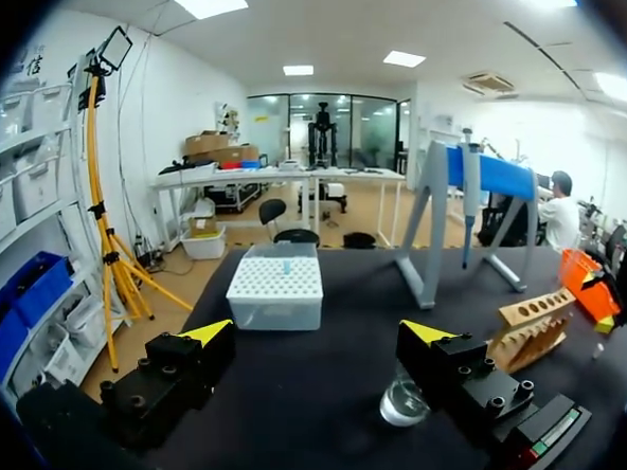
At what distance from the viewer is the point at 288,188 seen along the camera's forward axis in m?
4.560

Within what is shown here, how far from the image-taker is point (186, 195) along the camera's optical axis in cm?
272.2

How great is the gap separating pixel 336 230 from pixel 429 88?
389.9 centimetres

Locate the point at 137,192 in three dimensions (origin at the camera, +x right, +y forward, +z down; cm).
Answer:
(-184.3, 179.3, -46.5)

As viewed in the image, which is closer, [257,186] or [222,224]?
[222,224]

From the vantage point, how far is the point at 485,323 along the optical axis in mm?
285

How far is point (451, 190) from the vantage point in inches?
164.43

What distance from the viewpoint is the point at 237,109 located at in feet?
14.780

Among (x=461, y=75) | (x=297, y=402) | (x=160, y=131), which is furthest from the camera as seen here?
(x=461, y=75)

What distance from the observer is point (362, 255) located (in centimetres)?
51.3

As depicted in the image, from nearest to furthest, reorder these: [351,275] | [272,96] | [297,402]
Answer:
[297,402] < [351,275] < [272,96]

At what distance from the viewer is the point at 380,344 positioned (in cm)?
27.9

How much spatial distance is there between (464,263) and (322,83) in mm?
5970

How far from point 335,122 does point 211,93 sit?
325.1 cm

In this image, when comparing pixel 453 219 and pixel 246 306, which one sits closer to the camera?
pixel 246 306

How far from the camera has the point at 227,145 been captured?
137.02 inches

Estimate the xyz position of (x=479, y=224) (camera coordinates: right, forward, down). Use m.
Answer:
(2.591, 2.832, -0.179)

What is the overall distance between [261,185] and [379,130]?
137.52 inches

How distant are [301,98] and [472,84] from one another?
414.4 centimetres

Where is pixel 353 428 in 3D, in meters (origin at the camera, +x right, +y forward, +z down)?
(0.042, 0.169, 0.203)

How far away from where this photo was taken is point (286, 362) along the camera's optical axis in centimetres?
25.4

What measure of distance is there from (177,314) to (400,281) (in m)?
1.481
